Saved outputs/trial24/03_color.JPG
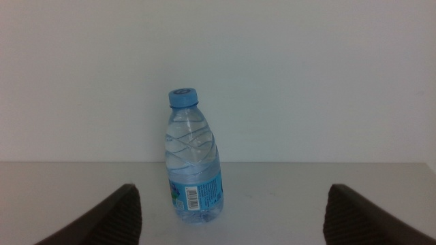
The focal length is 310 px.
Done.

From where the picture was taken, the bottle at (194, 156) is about 14.4 in away.
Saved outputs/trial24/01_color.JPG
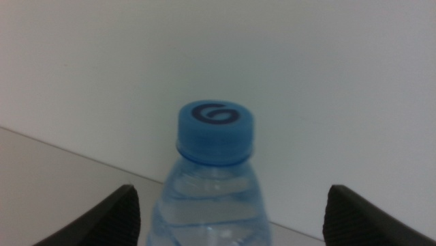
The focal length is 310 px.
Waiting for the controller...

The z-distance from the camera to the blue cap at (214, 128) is 10.8 in.
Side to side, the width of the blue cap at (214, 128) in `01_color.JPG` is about 2.9 in.
